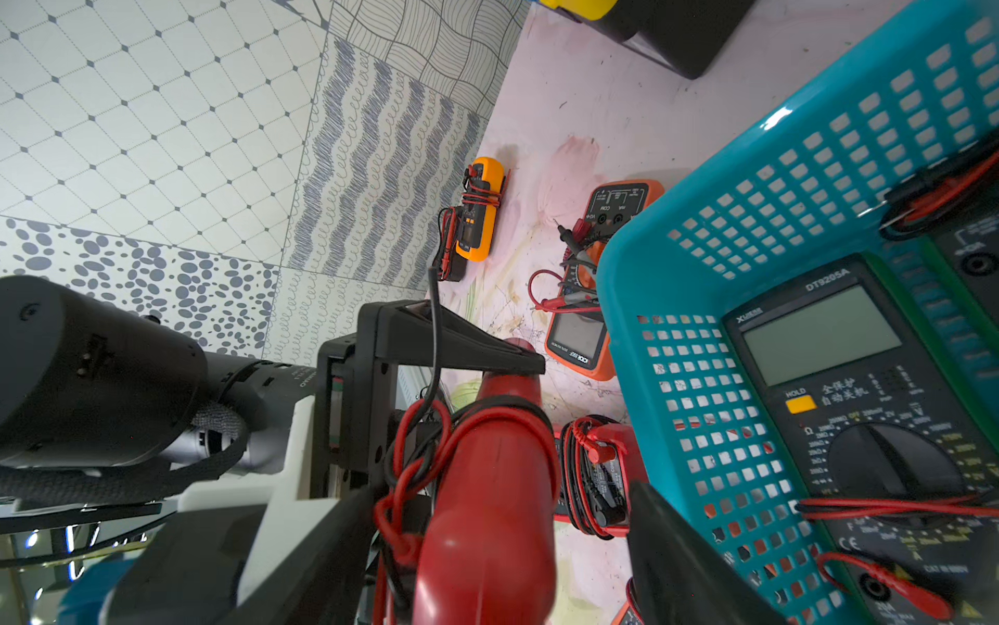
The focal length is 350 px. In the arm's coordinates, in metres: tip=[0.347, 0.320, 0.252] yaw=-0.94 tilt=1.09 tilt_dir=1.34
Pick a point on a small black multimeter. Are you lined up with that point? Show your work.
Small black multimeter: pixel (886, 428)
Where the gripper would land if it went straight down: (742, 455)
Gap right in the picture: about 0.061 m
Gap up in the picture: about 0.016 m
Picture right, in the arm's axes = (cos(yaw), sin(yaw)) = (cos(-0.94), sin(-0.94)) = (0.590, -0.808)
Picture up, in the arm's axes = (-sin(yaw), cos(yaw)) = (0.808, 0.590)
Move = gap right * picture right + gap up * picture up = 0.061 * (0.590, -0.808) + 0.016 * (0.808, 0.590) = (0.049, -0.040) m
Goal = tip + move = (0.347, 0.320) + (0.049, -0.040) = (0.396, 0.280) m
Length of the move = sqrt(0.049^2 + (-0.040)^2) = 0.063 m
Lined up (within 0.02 m)? 0.063 >= 0.02, so no
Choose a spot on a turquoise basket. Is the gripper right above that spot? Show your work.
Turquoise basket: pixel (775, 209)
Where the gripper would land if it went straight down: (742, 455)
Gap right in the picture: about 0.041 m
Gap up in the picture: about 0.130 m
Picture right, in the arm's axes = (cos(yaw), sin(yaw)) = (cos(-0.94), sin(-0.94)) = (0.590, -0.808)
Picture up, in the arm's axes = (-sin(yaw), cos(yaw)) = (0.808, 0.590)
Move = gap right * picture right + gap up * picture up = 0.041 * (0.590, -0.808) + 0.130 * (0.808, 0.590) = (0.129, 0.044) m
Goal = tip + move = (0.347, 0.320) + (0.129, 0.044) = (0.476, 0.364) m
Length of the move = sqrt(0.129^2 + 0.044^2) = 0.136 m
Lined up (within 0.02 m)? 0.136 >= 0.02, so no
